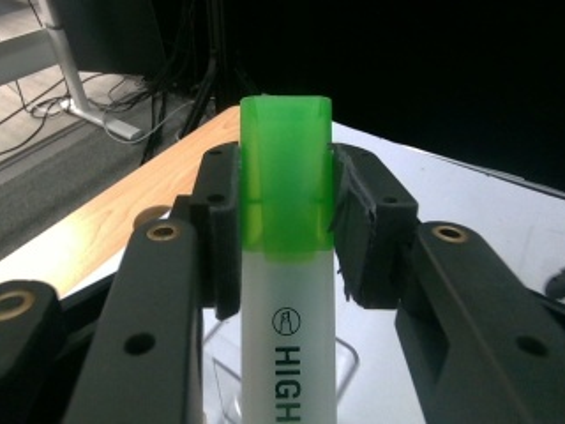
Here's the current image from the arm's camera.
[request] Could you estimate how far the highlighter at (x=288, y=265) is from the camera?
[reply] 0.10 m
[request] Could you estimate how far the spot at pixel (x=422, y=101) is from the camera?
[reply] 1.09 m
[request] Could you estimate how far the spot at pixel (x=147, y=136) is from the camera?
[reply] 1.57 m
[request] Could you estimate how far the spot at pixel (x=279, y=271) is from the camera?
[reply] 0.10 m
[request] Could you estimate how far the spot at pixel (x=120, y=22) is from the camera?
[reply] 1.51 m
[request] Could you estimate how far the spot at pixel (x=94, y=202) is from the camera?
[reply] 0.41 m
